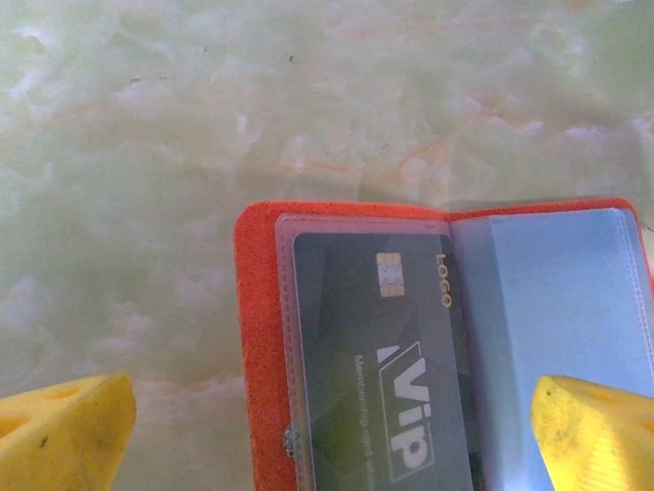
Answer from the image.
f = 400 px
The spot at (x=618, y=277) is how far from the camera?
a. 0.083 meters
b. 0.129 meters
b
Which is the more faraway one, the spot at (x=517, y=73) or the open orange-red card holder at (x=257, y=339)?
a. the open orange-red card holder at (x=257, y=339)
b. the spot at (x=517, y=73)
b
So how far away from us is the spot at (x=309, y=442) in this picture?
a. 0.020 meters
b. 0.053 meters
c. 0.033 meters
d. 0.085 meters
d
